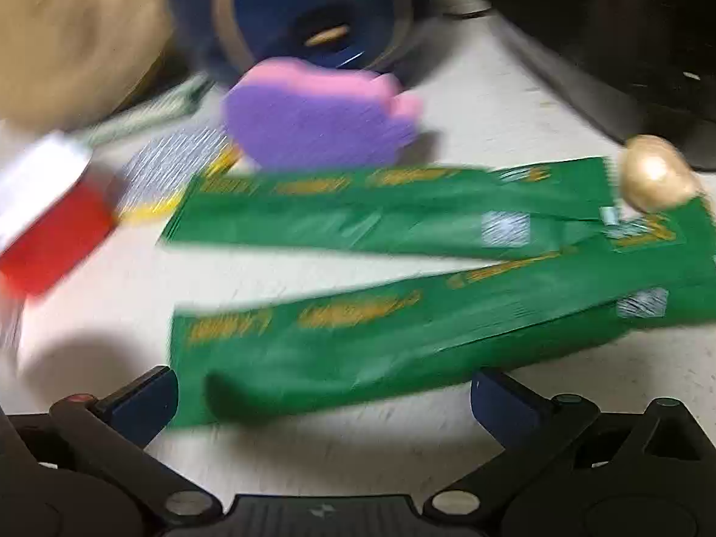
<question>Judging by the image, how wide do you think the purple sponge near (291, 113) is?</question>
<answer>Looks like 5.5 centimeters.</answer>
